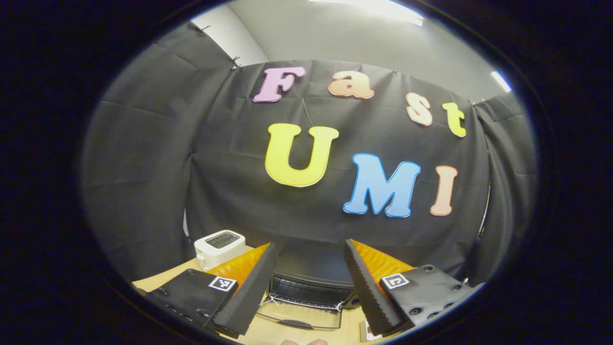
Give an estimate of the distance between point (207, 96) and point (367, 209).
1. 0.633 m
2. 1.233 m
2.
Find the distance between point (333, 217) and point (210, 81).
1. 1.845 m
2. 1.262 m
2.
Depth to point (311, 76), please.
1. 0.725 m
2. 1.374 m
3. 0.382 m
1.
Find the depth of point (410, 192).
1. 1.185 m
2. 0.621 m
2.
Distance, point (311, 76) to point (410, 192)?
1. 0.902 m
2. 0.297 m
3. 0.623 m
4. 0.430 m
1.
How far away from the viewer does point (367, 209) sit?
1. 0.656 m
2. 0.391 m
1.
